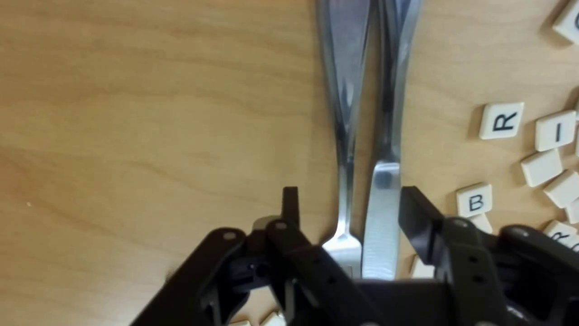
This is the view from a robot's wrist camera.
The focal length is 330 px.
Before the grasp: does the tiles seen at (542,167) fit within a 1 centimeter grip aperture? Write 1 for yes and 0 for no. 0
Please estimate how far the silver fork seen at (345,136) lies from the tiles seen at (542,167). 11.6 centimeters
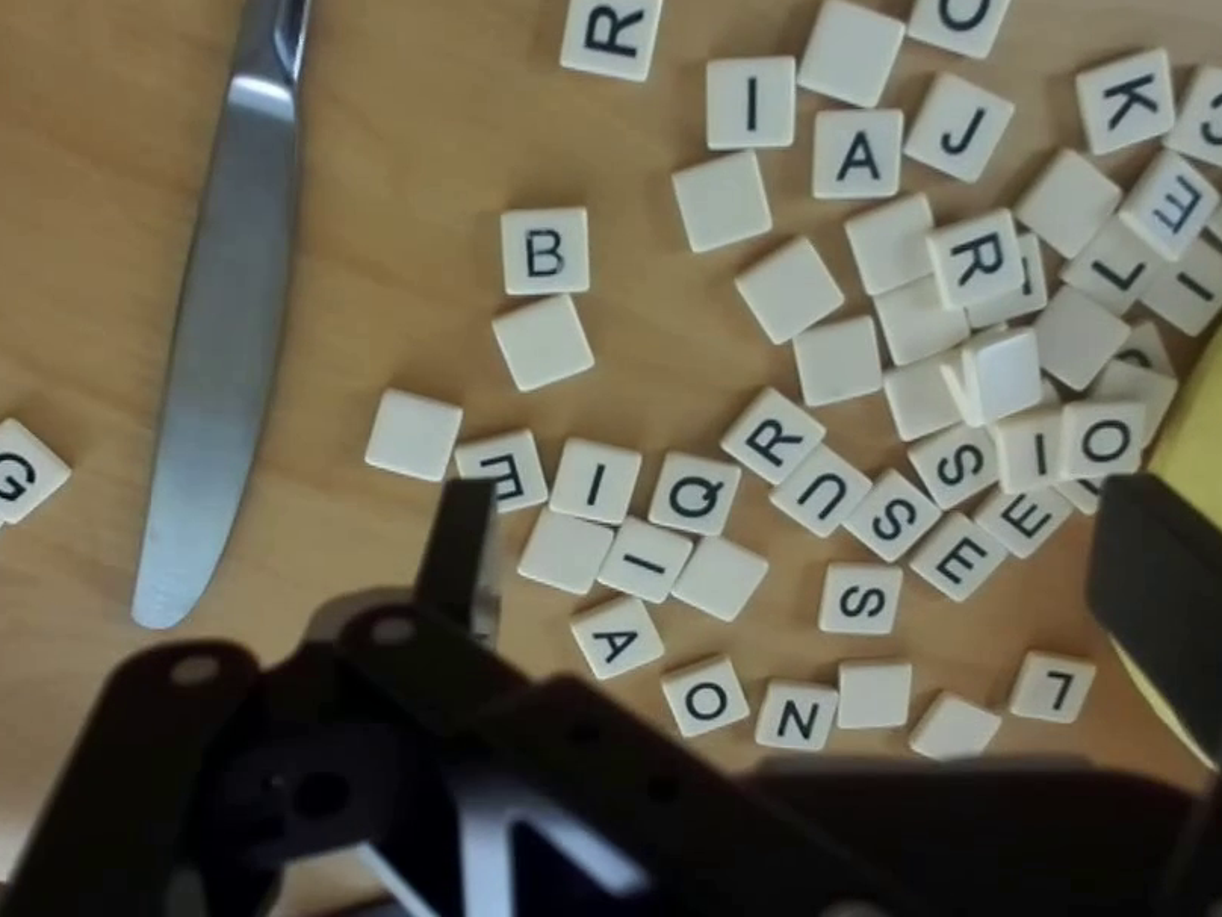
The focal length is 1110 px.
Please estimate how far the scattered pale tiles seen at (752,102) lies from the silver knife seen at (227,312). 12.3 centimeters
